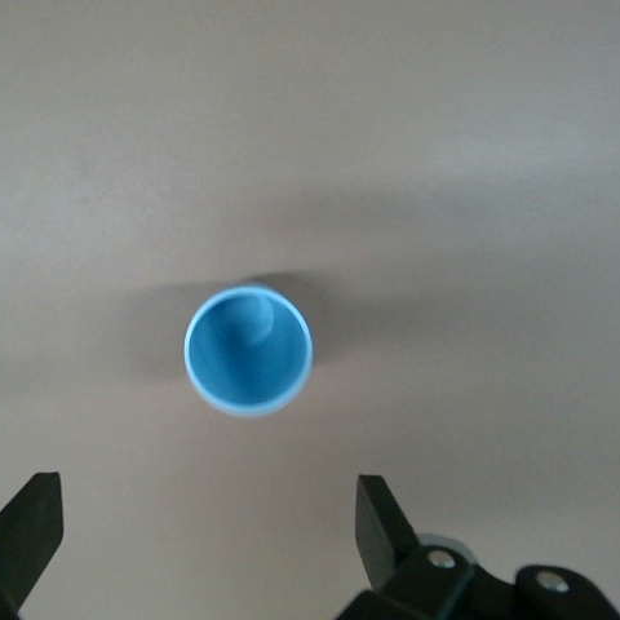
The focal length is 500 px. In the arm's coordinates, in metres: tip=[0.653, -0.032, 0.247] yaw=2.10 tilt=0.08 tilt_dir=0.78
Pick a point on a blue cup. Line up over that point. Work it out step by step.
Blue cup: pixel (249, 349)
Spot straight below the gripper: (221, 346)
Gap right in the picture ~ 0.023 m
Gap up in the picture ~ -0.003 m
Picture right, in the arm's axes = (cos(yaw), sin(yaw)) = (cos(2.10), sin(2.10)) = (-0.505, 0.863)
Picture up, in the arm's axes = (-sin(yaw), cos(yaw)) = (-0.863, -0.505)
Move = gap right * picture right + gap up * picture up = 0.023 * (-0.505, 0.863) + (-0.003) * (-0.863, -0.505) = (-0.009, 0.021) m
Goal = tip + move = (0.653, -0.032) + (-0.009, 0.021) = (0.644, -0.011) m
Distance to move = sqrt((-0.009)**2 + 0.021**2) = 0.023 m
Lined up to begin with (within 0.02 m)? 0.023 >= 0.02, so no
